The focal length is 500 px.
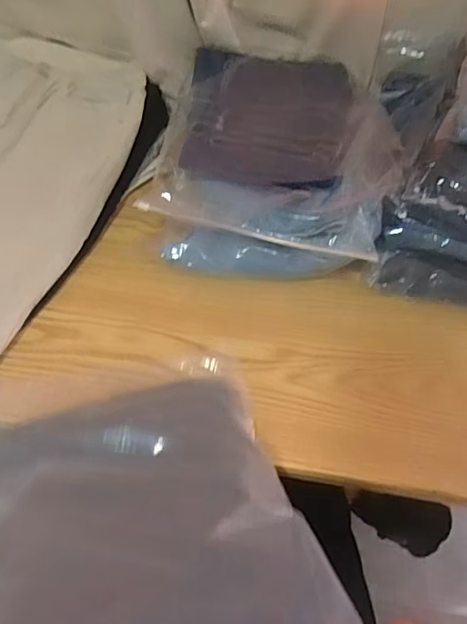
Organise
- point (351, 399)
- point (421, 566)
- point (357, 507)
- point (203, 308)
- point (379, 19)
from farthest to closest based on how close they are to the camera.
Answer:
point (421, 566) → point (379, 19) → point (357, 507) → point (203, 308) → point (351, 399)

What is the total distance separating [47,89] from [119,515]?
650mm

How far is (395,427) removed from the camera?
1.596ft

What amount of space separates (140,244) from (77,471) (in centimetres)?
34.4

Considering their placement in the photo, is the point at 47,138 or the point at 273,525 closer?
the point at 273,525

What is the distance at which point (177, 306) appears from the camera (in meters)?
0.569

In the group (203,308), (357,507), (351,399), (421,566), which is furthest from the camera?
(421,566)

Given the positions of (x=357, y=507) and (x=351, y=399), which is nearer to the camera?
(x=351, y=399)

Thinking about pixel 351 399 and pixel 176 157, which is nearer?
pixel 351 399

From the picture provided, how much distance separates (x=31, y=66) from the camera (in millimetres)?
772

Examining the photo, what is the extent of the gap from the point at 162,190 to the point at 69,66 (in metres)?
0.370

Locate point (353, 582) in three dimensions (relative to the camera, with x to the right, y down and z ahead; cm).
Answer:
(14.3, 32.3, 59.8)

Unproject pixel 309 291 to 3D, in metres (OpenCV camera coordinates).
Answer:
(0.087, -0.023, 0.574)

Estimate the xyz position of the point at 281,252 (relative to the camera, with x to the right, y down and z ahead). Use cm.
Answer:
(5.5, -6.9, 57.8)

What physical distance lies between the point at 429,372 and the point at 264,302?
0.624ft

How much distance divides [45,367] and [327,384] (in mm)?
284

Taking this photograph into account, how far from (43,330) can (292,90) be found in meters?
0.450

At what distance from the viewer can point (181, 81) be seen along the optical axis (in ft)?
2.496

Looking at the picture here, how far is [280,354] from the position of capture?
0.532 meters

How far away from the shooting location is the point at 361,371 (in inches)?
20.59

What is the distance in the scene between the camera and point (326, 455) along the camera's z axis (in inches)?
18.55

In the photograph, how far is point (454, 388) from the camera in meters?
0.519

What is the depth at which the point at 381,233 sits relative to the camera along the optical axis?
1.938ft
